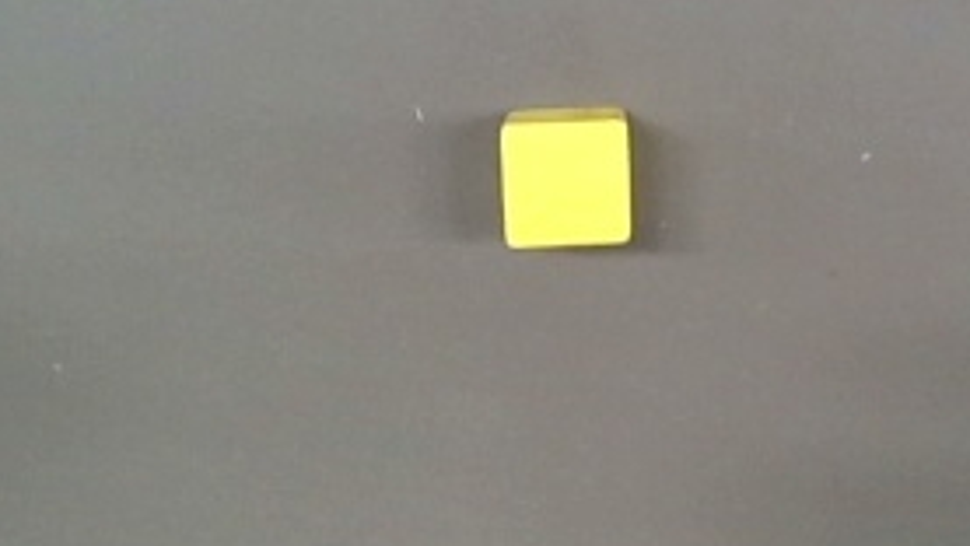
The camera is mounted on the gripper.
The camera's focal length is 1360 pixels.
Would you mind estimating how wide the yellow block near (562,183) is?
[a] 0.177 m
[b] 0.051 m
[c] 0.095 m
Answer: b
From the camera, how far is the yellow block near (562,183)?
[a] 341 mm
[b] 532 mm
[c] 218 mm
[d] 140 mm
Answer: b
